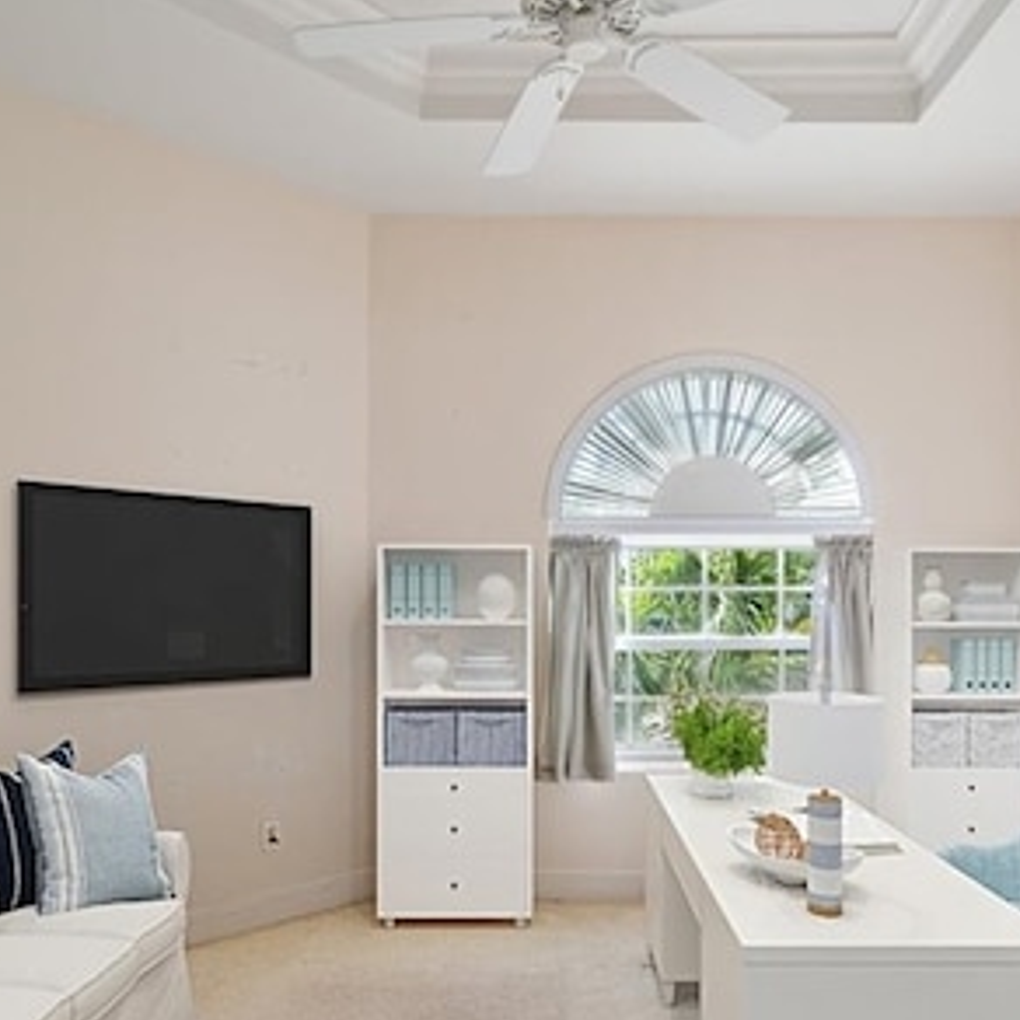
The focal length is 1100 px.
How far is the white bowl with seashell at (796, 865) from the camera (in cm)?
245.9
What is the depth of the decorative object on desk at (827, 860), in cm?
224.6
